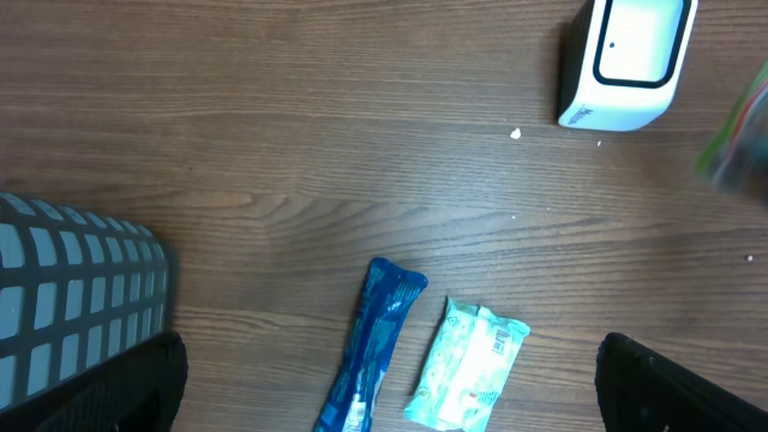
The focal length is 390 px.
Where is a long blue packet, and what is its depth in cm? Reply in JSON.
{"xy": [396, 286], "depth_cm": 37.7}
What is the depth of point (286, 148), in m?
0.420
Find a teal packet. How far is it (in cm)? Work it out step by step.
Pixel: (478, 341)
Edge pixels: (428, 356), (503, 385)
Apparent size = √((503 - 428)² + (385 - 356)²) = 80 px
Real size ≈ 7.5 cm
Depth = focal length × real size / apparent size = 390 × 7.5 / 80 = 36.6 cm
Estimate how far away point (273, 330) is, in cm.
40.8
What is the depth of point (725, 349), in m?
0.398
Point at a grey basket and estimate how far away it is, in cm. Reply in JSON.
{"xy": [87, 264], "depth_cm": 25.3}
